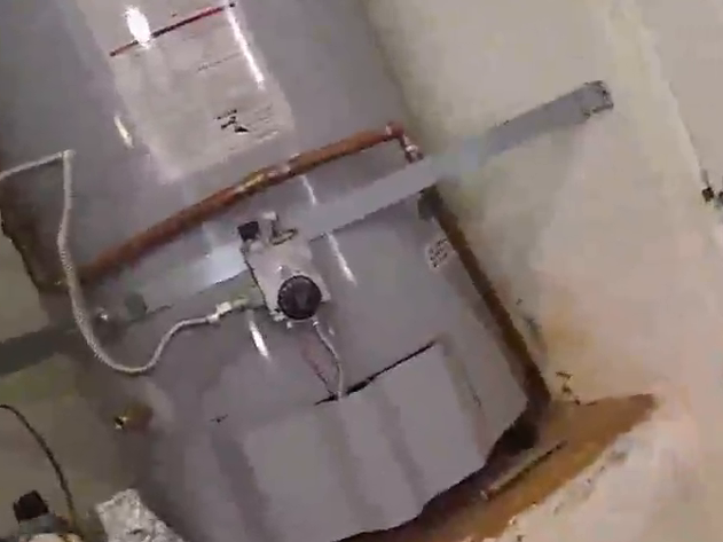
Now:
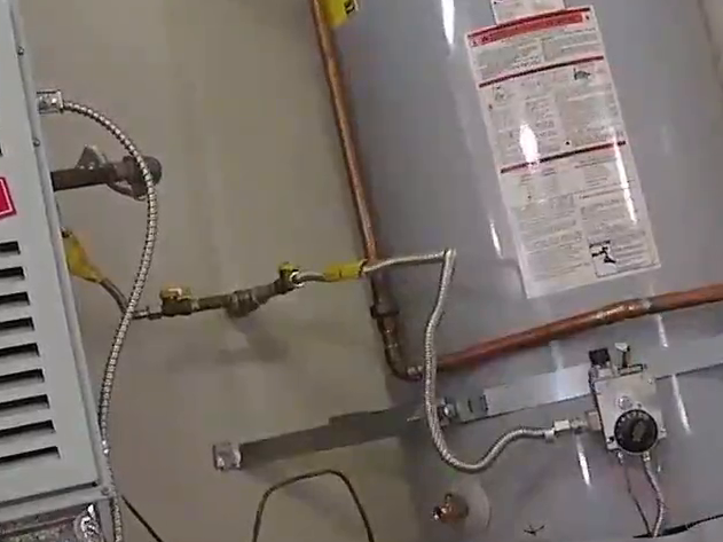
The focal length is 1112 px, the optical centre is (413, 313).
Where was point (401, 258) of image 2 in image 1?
[18, 167]
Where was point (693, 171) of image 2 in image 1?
[311, 23]
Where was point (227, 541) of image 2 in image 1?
out of view
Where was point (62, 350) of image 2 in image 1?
out of view
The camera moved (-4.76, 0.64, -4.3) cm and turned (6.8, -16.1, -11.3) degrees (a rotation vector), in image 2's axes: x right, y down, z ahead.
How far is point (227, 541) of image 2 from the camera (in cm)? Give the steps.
In image 1: out of view, so can't triangulate
Depth by eye ~ 183.4 cm
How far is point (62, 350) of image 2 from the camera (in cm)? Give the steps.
In image 1: out of view, so can't triangulate
Depth by eye ~ 106.1 cm
